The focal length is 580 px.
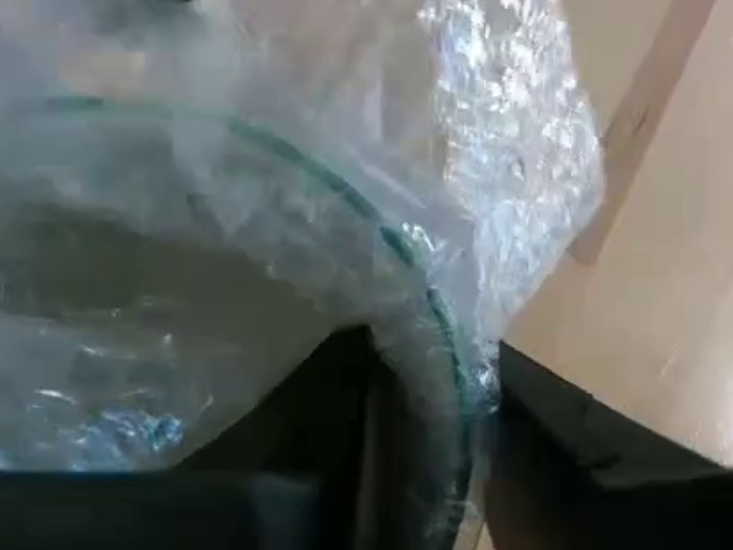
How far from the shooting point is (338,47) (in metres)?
0.130

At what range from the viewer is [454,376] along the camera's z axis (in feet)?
0.292

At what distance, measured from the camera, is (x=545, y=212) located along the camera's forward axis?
139mm

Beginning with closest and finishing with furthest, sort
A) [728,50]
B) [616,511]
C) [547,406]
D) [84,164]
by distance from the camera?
[616,511], [547,406], [84,164], [728,50]

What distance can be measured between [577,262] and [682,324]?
0.035 metres

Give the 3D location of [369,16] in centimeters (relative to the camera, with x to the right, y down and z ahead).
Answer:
(0.1, -5.9, 13.0)

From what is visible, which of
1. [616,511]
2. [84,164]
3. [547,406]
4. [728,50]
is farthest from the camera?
[728,50]

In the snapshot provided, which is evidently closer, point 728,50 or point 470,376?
point 470,376

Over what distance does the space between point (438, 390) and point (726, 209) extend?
0.108 m

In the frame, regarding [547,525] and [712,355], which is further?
[712,355]

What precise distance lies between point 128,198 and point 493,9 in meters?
0.093

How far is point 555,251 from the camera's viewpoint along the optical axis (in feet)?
0.471

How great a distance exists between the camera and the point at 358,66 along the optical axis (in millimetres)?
130

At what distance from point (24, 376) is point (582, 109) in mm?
137

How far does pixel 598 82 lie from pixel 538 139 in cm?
2.3

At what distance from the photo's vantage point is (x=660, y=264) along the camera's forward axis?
0.150 m

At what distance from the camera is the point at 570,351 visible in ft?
0.493

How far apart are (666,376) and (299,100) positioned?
0.119 meters

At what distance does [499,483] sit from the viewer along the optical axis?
8.3 cm

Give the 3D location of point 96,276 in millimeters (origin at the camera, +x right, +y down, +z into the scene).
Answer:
(-52, 0, 111)

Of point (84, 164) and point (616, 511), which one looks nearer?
point (616, 511)

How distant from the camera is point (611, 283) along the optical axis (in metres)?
0.149

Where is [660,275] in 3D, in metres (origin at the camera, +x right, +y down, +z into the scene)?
(0.077, 0.000, 0.150)
